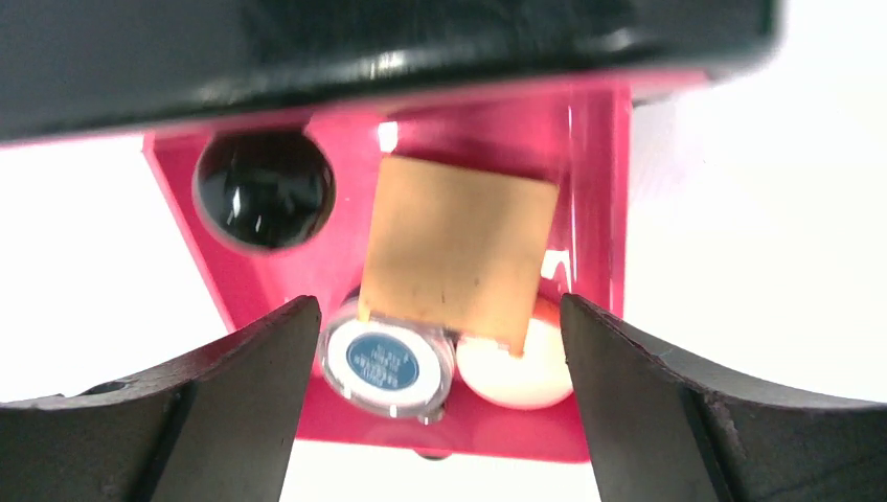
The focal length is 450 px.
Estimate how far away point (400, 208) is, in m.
0.172
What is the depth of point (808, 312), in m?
0.220
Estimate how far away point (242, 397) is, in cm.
9.3
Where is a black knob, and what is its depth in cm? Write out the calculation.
Position in the image: (263, 182)
Edge pixels: (196, 195), (334, 186)
Size in the image = √((334 - 196)² + (195 - 186)²) = 138 px
Physical size ≈ 3.0 cm
Distance = focal length · physical size / size in the image = 450 · 3.0 / 138 = 9.8 cm
